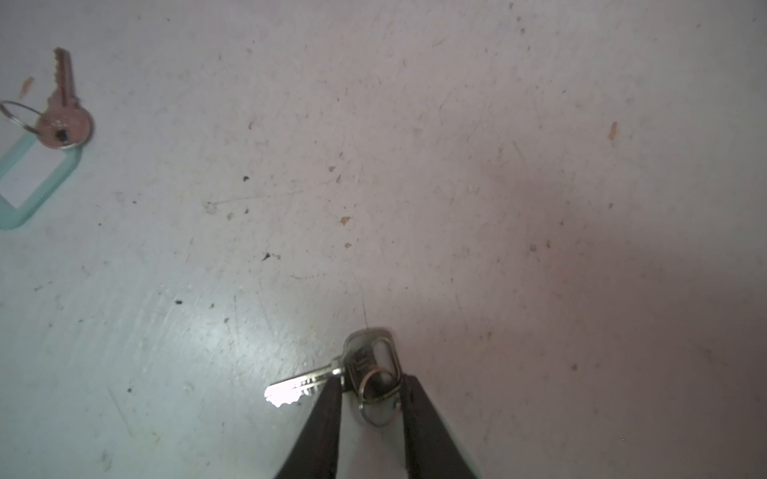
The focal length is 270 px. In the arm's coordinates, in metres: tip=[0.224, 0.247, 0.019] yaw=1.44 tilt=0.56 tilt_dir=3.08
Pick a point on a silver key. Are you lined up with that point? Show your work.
Silver key: pixel (358, 361)
Going straight down, the gripper lands at: (365, 383)
Gap right in the image: about -0.003 m
Gap up in the image: about 0.007 m
Image right, in the arm's axes = (cos(yaw), sin(yaw)) = (cos(1.44), sin(1.44)) = (0.130, 0.991)
Image up, in the arm's axes = (-sin(yaw), cos(yaw)) = (-0.991, 0.130)
Move = gap right * image right + gap up * image up = -0.003 * (0.130, 0.991) + 0.007 * (-0.991, 0.130) = (-0.007, -0.002) m
Goal = tip + move = (0.224, 0.247) + (-0.007, -0.002) = (0.217, 0.245) m
Length of the move = sqrt((-0.007)^2 + (-0.002)^2) = 0.007 m
Lined up (within 0.02 m)? 0.007 < 0.02, so yes
